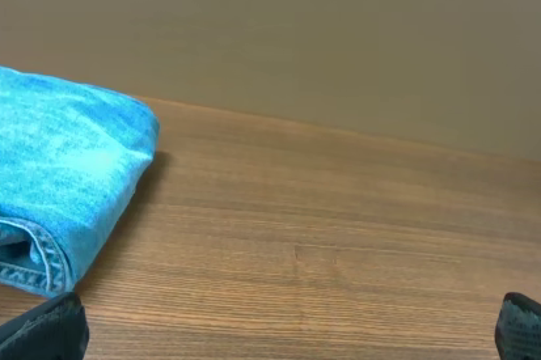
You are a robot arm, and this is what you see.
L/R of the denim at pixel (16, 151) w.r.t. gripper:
left
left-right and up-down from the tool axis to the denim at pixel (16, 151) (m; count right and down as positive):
[-0.221, 0.065]
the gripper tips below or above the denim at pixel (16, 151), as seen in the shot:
below
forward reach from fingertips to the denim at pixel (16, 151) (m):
0.233
